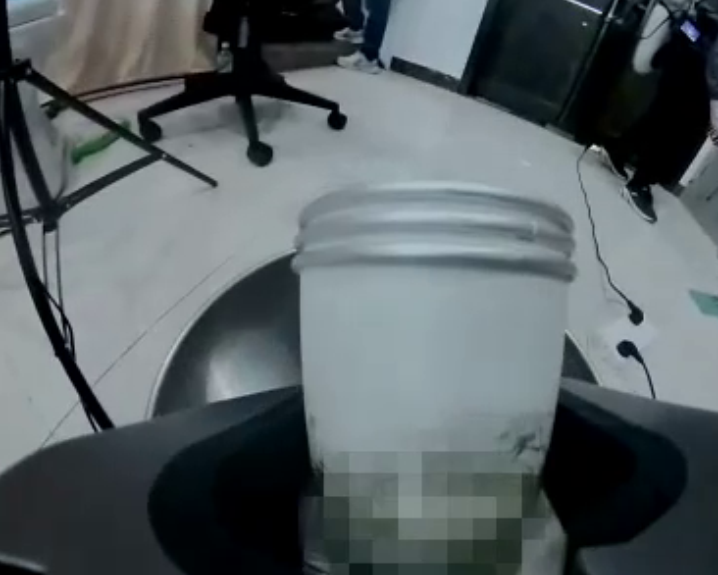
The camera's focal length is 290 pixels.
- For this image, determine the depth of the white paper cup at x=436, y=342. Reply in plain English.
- About 6.0 cm.
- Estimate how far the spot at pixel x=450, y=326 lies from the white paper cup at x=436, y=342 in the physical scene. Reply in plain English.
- Approximately 0.4 cm.
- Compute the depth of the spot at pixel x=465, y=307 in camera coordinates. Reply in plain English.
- The camera is 5.8 cm from the spot at pixel x=465, y=307.
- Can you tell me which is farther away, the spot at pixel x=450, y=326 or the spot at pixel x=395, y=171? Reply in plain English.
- That's the spot at pixel x=395, y=171.
